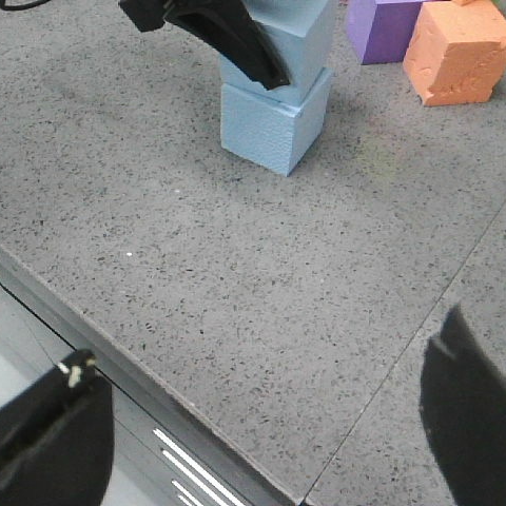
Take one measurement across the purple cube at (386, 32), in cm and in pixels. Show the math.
Physical span ≈ 6.3 cm
Edge pixels: (347, 32), (412, 32)
Span in the image = 412 − 347 = 65 px
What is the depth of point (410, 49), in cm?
46.7
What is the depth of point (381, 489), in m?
0.270
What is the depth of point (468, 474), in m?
0.094
